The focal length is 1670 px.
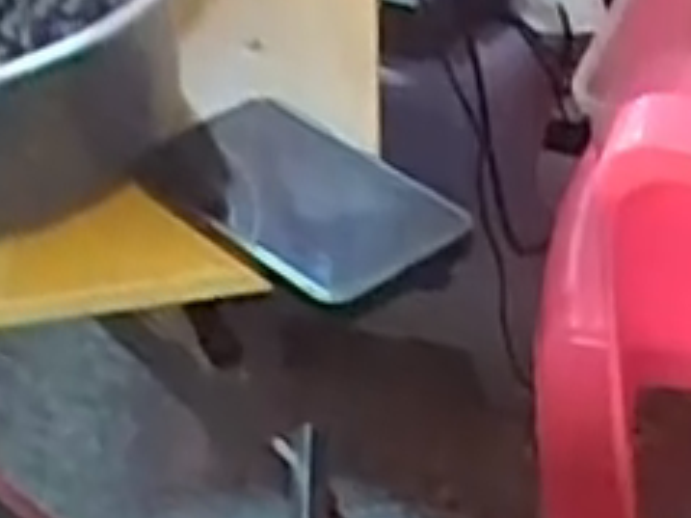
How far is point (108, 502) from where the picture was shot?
1456mm

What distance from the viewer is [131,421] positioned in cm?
150.4

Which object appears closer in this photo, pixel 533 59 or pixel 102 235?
pixel 102 235

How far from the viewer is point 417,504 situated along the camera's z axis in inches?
52.36

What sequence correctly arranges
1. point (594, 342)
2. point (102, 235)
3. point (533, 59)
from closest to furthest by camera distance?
point (102, 235) → point (594, 342) → point (533, 59)

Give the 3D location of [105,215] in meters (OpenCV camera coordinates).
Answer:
(-0.105, -0.019, 0.784)

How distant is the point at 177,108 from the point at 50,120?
0.284 ft

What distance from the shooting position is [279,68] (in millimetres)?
927

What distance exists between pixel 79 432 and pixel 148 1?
2.657ft

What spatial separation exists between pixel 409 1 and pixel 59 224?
0.566 metres

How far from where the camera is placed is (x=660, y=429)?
1.271 meters

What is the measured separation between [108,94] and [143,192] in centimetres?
4.9

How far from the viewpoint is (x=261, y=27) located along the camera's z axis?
98.2 cm

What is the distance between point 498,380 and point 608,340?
46.8 cm

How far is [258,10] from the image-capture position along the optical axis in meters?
0.997

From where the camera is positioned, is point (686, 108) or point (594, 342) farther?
point (594, 342)

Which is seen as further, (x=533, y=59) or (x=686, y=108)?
(x=533, y=59)

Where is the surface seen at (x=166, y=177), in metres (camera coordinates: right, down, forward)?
(-0.083, -0.038, 0.825)

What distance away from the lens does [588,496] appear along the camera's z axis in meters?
1.069

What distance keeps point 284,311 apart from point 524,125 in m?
0.266

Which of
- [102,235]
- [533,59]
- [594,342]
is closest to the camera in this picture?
[102,235]

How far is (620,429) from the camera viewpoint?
0.999 m

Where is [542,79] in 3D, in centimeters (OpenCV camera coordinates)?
(16.7, -15.3, 142.3)
